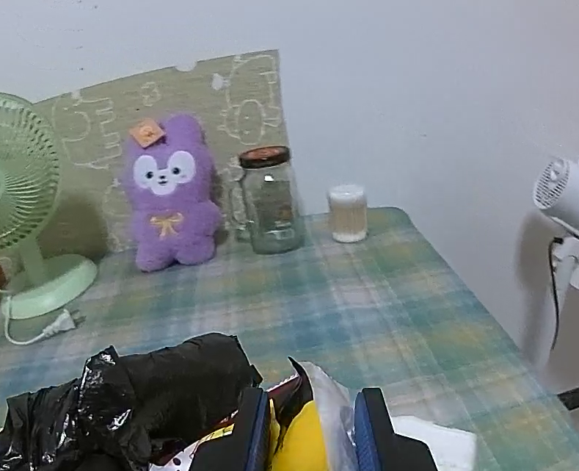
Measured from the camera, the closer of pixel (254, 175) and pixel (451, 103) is pixel (254, 175).
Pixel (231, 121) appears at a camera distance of 68.9 cm.
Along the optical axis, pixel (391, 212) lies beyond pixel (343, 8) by 10.0 cm.
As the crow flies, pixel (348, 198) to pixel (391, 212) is 14.1 cm.
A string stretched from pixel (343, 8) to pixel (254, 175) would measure 30.1 cm.
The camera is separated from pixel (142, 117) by 66.7 cm.
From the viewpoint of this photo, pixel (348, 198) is 62.6 cm away.
